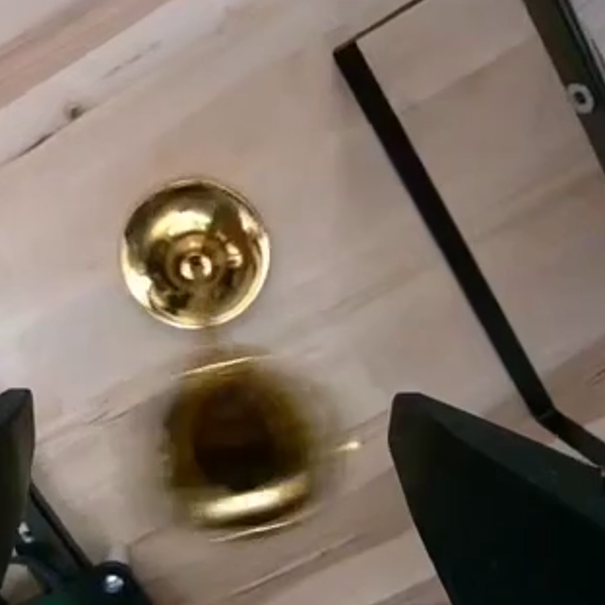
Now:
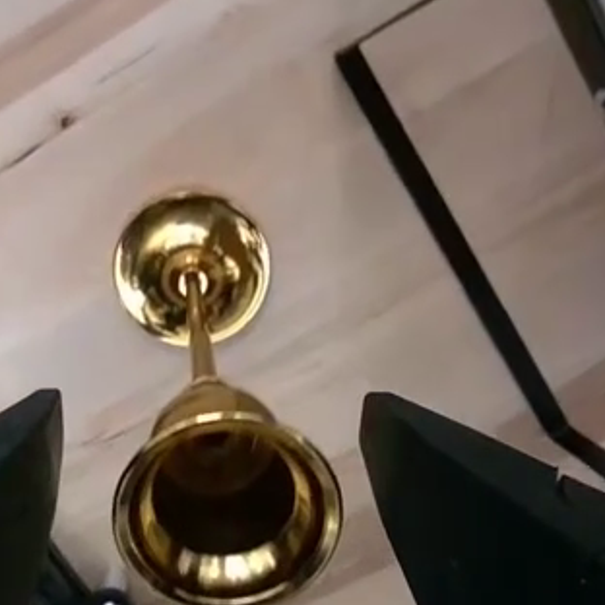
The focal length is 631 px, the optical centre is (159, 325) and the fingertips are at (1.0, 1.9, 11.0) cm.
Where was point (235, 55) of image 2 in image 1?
[237, 50]
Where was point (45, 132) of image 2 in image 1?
[55, 123]
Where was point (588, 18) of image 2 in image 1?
[560, 17]
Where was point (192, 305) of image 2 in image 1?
[196, 289]
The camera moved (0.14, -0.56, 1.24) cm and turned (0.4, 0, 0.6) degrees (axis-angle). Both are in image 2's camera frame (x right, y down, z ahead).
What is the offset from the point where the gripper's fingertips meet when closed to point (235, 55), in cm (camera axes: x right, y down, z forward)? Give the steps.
In image 1: (237, 50)
Lens distortion: small
With the camera's turn undone = (237, 50) rotated by (-0.4, 0, -0.6) degrees = (234, 54)
Shift in x = 234 - 235 = -1 px, too small to triangulate
Depth by eye ≈ 25.4 cm
Right of the camera = (x - centre x) * depth / focal length = (235 - 159) * 25.4 / 631 = 3.1 cm
Down from the camera = (y - centre y) * depth / focal length = (55 - 325) * 25.4 / 631 = -10.9 cm
From the fingertips = (right, down, depth) - fingertips = (3.1, -10.9, 25.4) - (1.0, 1.9, 11.0) = (2.1, -12.8, 14.4) cm
Is that point where the fingertips would close? no
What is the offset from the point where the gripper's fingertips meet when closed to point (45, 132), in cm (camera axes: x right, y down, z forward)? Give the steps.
In image 1: (55, 123)
Lens distortion: small
With the camera's turn undone = (55, 123) rotated by (-0.4, 0, -0.6) degrees = (53, 129)
Shift in x = 53 - 45 = 8 px, too small to triangulate
Depth by eye ≈ 26.4 cm
Right of the camera = (x - centre x) * depth / focal length = (45 - 159) * 26.4 / 631 = -4.8 cm
Down from the camera = (y - centre y) * depth / focal length = (132 - 325) * 26.4 / 631 = -8.1 cm
From the fingertips = (right, down, depth) - fingertips = (-4.8, -8.1, 26.4) - (1.0, 1.9, 11.0) = (-5.8, -10.0, 15.4) cm
Is that point where the fingertips would close? no
